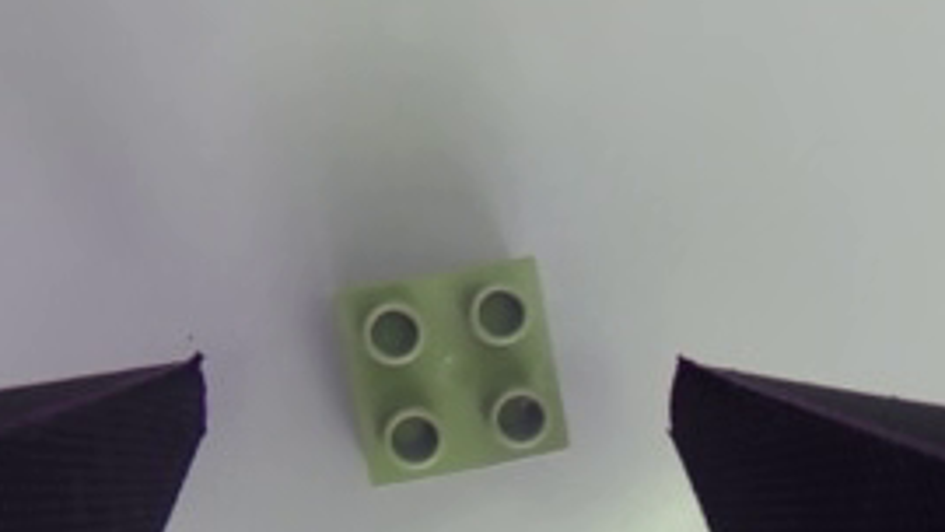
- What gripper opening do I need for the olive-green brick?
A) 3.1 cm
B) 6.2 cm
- A
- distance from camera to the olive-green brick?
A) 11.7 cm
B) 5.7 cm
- A
